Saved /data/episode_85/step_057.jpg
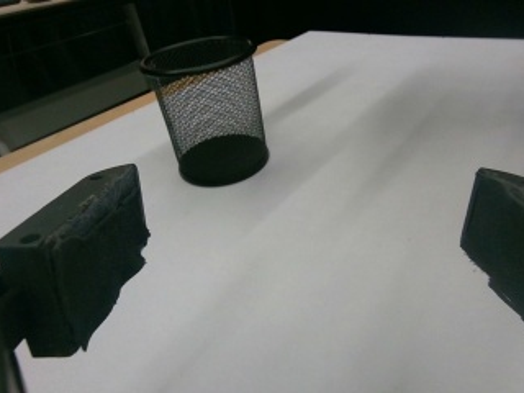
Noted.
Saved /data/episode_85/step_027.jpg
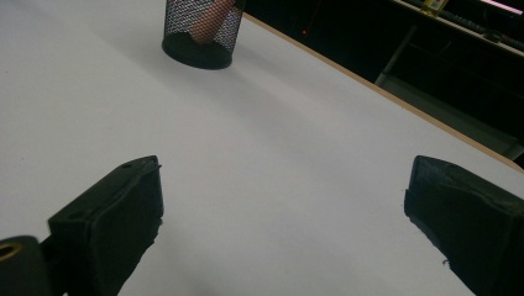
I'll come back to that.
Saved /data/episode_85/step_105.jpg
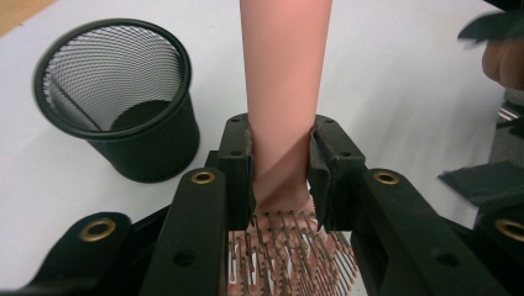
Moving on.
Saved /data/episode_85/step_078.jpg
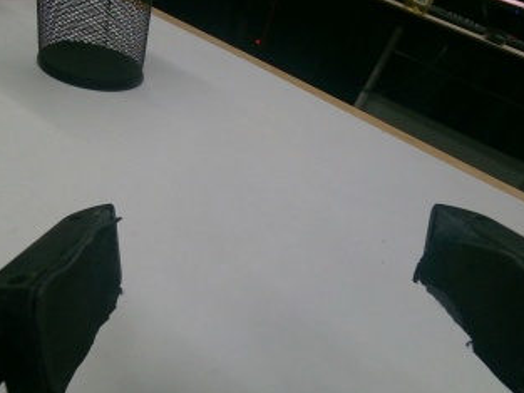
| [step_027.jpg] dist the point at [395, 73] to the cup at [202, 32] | 1.56 meters |
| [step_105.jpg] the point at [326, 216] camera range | 0.08 meters |
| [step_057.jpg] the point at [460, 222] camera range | 0.23 meters |
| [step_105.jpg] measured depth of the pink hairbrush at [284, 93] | 0.08 meters |
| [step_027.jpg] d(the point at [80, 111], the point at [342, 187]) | 0.21 meters |
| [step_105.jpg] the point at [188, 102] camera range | 0.19 meters |
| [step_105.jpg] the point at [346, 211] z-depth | 0.08 meters |
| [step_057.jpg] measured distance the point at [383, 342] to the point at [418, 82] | 0.34 meters |
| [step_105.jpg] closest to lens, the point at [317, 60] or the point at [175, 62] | The point at [317, 60] |
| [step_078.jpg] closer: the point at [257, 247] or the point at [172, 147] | The point at [257, 247] |
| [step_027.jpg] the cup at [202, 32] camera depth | 0.28 meters |
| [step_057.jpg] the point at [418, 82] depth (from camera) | 0.41 meters |
